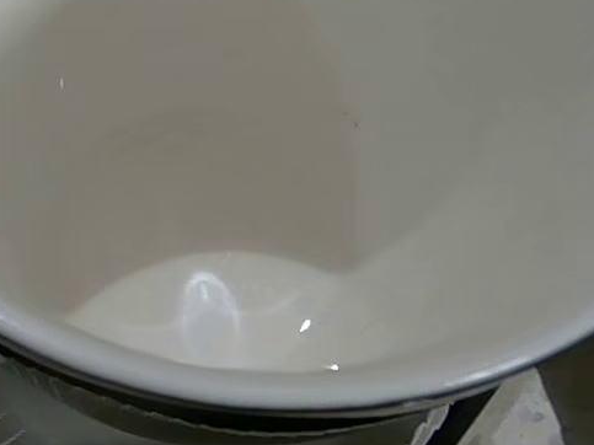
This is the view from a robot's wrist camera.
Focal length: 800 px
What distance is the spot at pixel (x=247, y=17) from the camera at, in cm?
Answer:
13.2
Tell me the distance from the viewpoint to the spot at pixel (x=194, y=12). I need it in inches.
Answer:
5.2
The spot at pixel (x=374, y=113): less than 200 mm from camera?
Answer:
yep
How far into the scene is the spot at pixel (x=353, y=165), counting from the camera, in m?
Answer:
0.140
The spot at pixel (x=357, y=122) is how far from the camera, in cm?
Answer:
13.7
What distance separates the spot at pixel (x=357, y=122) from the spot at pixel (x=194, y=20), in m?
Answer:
0.032
